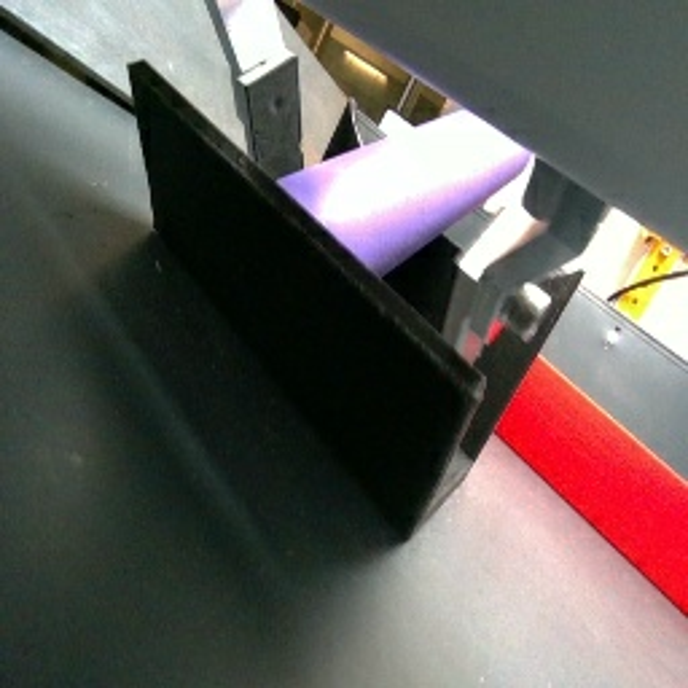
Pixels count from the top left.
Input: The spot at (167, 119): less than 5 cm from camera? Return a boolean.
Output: false
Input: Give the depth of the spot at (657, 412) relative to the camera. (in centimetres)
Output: It's about 49.0 cm away.
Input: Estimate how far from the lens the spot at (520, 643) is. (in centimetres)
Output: 10.2 cm or so.
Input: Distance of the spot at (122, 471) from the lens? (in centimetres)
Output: Estimated at 6.4 cm.
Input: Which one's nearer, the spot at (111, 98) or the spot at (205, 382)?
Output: The spot at (205, 382) is the nearer one.
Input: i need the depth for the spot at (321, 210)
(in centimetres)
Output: The depth is 11.2 cm.
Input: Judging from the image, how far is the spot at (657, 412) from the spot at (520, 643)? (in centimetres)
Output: Roughly 51.2 cm in a straight line.
